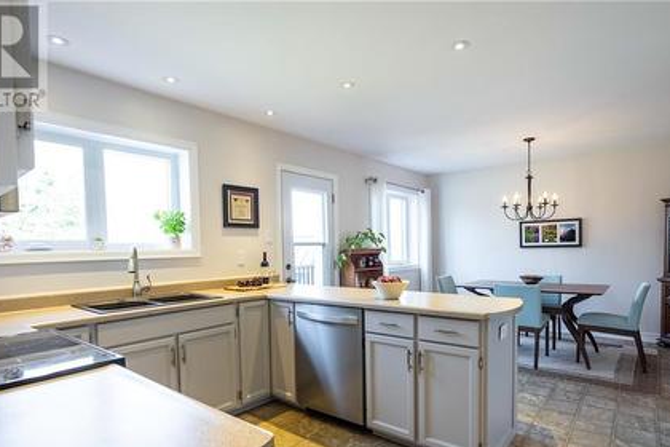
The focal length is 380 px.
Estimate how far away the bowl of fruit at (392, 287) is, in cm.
242.0
